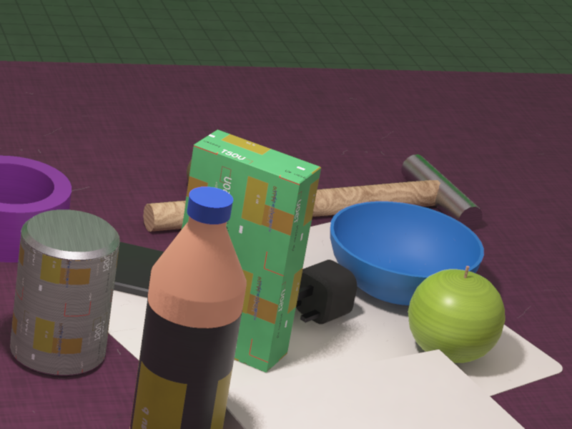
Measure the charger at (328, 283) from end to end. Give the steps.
True size ≈ 5.5 cm
Edges: (321, 323), (333, 261)
Apparent size = √((333 - 321)² + (323 - 261)²) = 63 px
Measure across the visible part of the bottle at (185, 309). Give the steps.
True size ≈ 6.5 cm
Edges: (147, 304), (240, 318)
Apparent size = √((240 - 147)² + (318 - 304)²) = 94 px
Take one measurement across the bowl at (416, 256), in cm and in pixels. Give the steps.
True size ≈ 12.7 cm
Edges: (330, 235), (475, 271)
Apparent size = √((475 - 330)² + (271 - 235)²) = 149 px
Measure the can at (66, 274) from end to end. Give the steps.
True size ≈ 12.7 cm
Edges: (56, 376), (73, 210)
Apparent size = √((73 - 56)² + (376 - 210)²) = 167 px
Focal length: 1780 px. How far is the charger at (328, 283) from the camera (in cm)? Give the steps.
Depth = focal length · true size / apparent size = 1780 · 5.5 / 63 = 155.4 cm
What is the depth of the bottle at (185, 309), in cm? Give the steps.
Depth = focal length · true size / apparent size = 1780 · 6.5 / 94 = 123.1 cm
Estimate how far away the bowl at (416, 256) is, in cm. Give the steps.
Depth = focal length · true size / apparent size = 1780 · 12.7 / 149 = 151.7 cm
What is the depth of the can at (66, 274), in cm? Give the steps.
Depth = focal length · true size / apparent size = 1780 · 12.7 / 167 = 135.4 cm
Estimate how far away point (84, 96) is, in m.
1.826
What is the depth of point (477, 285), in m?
1.443
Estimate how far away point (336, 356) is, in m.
1.450
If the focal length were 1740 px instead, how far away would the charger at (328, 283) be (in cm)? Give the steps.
Depth = focal length · true size / apparent size = 1740 · 5.5 / 63 = 151.9 cm
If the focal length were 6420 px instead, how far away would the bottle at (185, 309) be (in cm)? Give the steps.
Depth = focal length · true size / apparent size = 6420 · 6.5 / 94 = 443.9 cm
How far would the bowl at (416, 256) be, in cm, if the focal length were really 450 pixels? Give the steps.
Depth = focal length · true size / apparent size = 450 · 12.7 / 149 = 38.4 cm
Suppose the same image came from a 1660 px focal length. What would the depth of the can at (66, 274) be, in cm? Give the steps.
Depth = focal length · true size / apparent size = 1660 · 12.7 / 167 = 126.2 cm
